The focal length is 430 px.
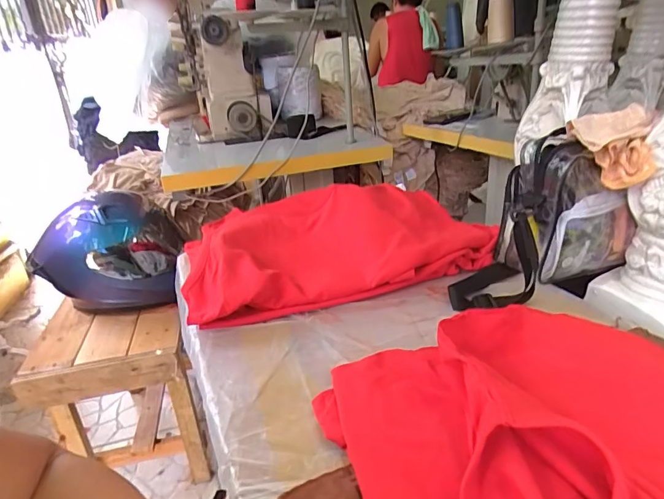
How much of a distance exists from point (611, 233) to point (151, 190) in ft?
3.593

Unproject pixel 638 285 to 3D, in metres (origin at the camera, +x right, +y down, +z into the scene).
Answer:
(0.433, 0.051, 0.615)

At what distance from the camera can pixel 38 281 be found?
195.3 cm

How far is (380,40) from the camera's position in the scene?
234.6cm

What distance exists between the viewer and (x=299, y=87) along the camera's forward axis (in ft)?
4.175

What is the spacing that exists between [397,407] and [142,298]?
2.376 ft

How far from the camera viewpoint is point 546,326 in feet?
1.501

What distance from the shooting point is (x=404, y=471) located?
0.355 metres

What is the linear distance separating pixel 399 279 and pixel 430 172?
0.883 m

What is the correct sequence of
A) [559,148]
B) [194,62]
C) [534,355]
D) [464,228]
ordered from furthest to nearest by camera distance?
[194,62] → [464,228] → [559,148] → [534,355]

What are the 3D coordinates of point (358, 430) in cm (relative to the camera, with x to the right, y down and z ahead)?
(2.3, 16.3, 39.2)

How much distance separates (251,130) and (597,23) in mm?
779

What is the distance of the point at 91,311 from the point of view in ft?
3.139

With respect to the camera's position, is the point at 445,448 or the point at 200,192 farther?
the point at 200,192

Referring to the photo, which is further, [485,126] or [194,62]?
[485,126]

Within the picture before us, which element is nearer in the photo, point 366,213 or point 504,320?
point 504,320

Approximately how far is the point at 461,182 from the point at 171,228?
1.021 m

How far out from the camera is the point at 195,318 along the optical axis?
56.5 cm

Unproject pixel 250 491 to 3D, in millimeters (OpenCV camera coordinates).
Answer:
(-68, 200, 361)

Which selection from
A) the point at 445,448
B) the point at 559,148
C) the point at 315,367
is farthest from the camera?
the point at 559,148

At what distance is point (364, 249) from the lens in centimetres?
68.2

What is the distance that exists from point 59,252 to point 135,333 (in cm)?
24.2

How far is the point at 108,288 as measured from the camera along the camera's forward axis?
91.8cm
